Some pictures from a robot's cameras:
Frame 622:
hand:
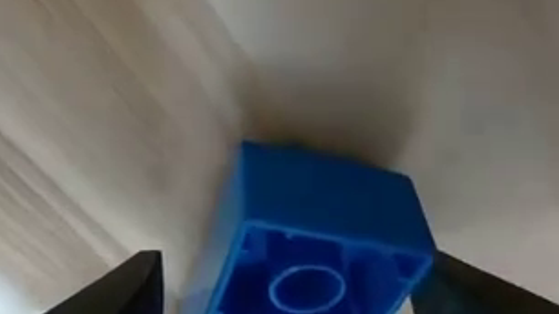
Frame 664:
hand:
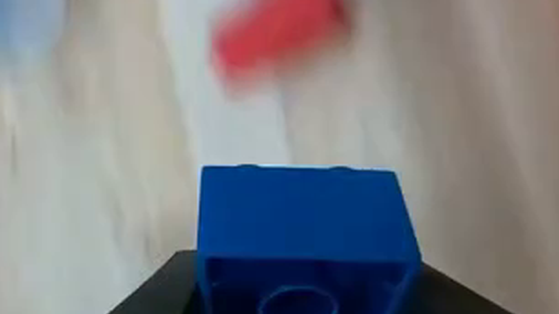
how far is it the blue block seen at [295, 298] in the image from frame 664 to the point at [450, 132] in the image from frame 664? 172 millimeters
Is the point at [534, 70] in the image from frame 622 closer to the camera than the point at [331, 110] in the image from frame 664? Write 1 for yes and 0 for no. 1
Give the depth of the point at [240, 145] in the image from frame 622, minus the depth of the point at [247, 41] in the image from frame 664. -151 millimeters
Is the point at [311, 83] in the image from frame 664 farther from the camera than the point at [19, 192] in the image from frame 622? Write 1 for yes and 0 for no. 1
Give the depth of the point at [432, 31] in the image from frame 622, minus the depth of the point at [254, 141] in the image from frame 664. -162 millimeters
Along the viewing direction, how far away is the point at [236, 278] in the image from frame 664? 86 millimeters
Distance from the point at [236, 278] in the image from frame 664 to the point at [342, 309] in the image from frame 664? 19 millimeters
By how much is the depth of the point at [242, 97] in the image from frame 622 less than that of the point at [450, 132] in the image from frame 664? 147 millimeters
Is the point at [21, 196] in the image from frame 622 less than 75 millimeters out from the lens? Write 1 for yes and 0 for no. 0
